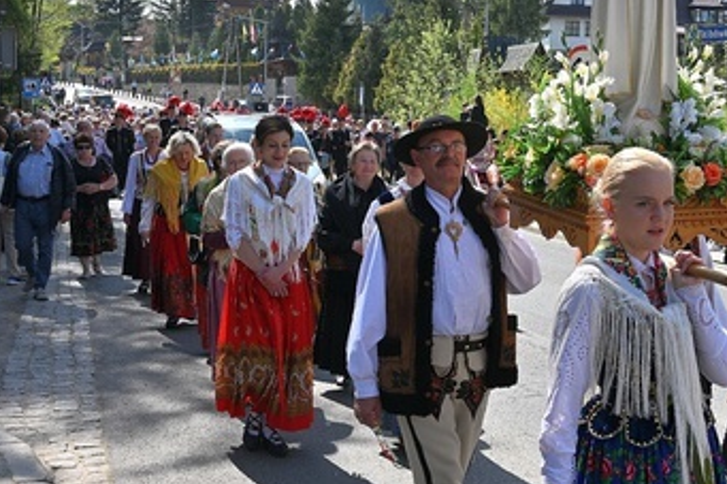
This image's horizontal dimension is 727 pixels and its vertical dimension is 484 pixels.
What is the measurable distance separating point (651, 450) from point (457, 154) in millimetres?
1782

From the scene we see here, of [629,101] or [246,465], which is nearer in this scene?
[629,101]

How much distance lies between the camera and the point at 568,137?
5.37m

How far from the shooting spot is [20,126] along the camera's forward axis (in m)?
20.9

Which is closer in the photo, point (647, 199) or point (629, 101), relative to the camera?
point (647, 199)

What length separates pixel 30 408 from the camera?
27.4ft

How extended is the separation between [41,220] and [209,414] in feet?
19.6

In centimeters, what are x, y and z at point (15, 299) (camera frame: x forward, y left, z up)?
(1319, 396, -65)

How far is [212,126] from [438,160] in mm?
8596

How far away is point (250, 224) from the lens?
688cm

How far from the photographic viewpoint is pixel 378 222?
14.5 ft

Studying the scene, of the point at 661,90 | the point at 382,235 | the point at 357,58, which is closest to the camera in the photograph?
the point at 382,235

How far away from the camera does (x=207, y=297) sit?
935cm

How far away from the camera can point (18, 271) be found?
14.8 meters

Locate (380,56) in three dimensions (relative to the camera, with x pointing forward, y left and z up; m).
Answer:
(73.01, -1.23, 12.64)

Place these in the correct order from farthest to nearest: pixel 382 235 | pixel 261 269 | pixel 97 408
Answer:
1. pixel 97 408
2. pixel 261 269
3. pixel 382 235

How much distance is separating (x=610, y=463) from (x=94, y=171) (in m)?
12.5

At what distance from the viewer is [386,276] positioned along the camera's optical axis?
4.38 m

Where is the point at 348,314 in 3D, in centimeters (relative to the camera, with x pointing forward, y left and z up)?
(809, 9, -53)

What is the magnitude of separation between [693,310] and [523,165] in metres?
2.38

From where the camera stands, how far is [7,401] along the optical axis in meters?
8.50

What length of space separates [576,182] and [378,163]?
285cm

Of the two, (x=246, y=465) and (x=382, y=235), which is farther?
(x=246, y=465)
